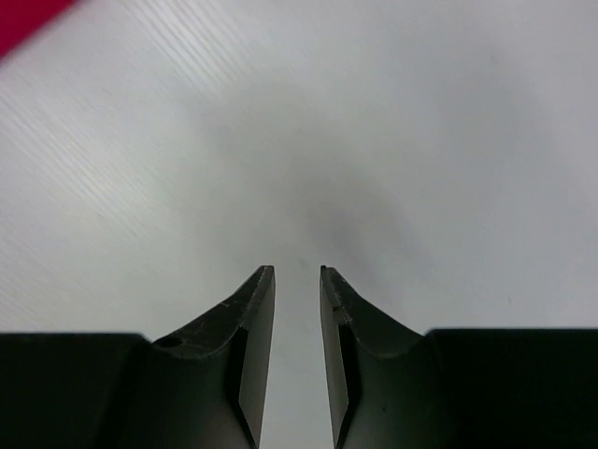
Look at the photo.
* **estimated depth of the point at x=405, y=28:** 0.213m
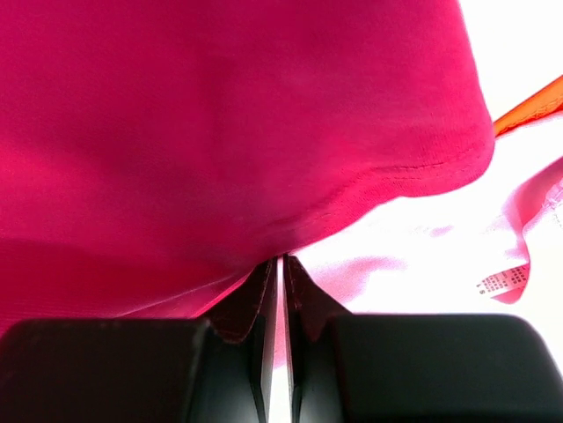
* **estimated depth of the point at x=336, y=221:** 0.148m
